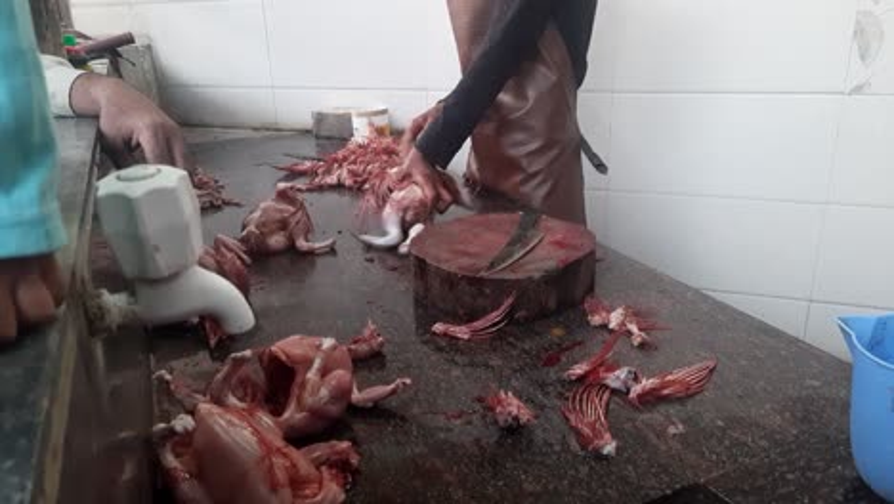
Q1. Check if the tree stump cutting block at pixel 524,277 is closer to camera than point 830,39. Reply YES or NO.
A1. YES.

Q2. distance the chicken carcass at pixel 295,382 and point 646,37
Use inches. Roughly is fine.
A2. My estimate is 60 in.

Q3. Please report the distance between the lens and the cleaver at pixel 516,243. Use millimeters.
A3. The camera is 1614 mm from the cleaver at pixel 516,243.

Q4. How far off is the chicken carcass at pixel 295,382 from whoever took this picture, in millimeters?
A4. 1276 mm, roughly.

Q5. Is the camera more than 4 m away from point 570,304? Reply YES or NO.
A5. NO.

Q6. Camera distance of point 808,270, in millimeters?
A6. Maybe 2372 mm.

